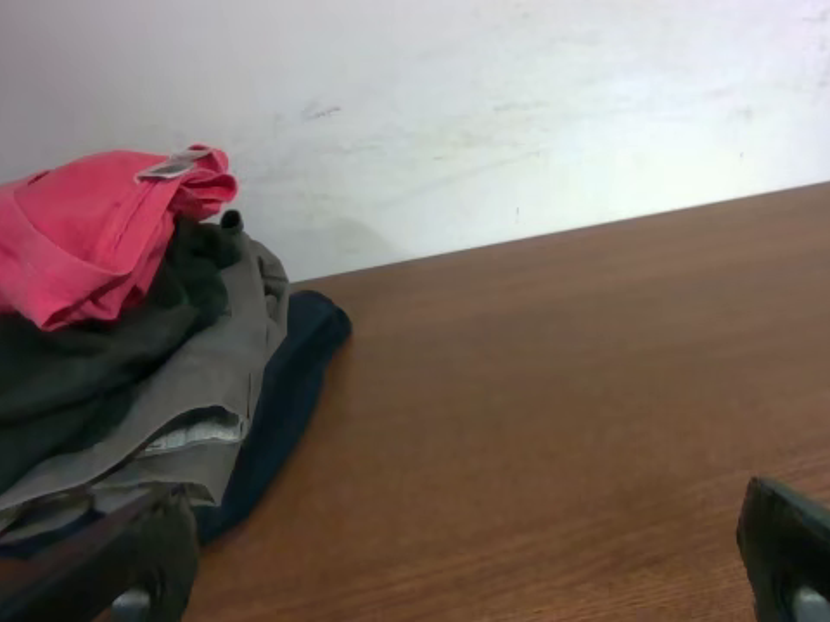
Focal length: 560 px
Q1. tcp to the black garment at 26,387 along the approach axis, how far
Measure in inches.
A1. approximately 6.5 inches

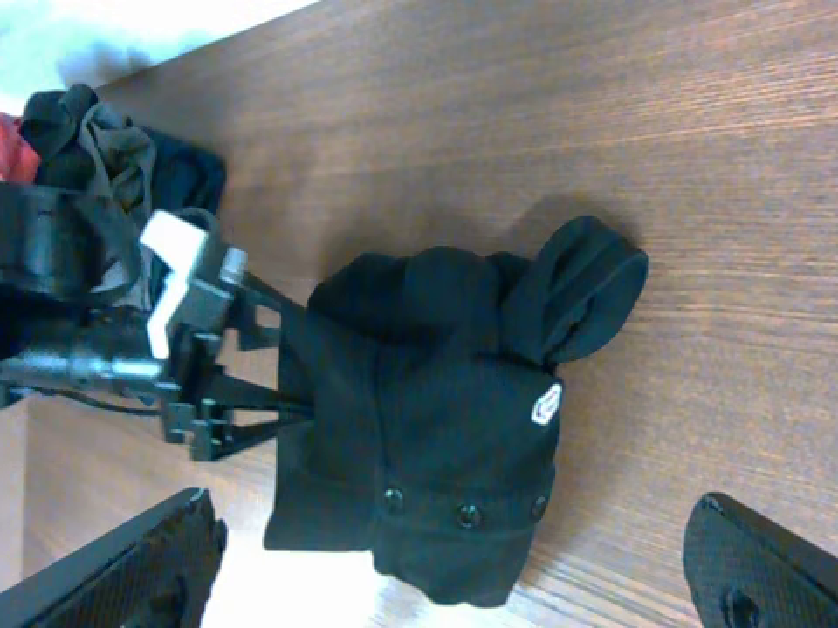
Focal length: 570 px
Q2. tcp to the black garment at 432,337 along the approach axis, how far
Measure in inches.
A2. approximately 8.2 inches

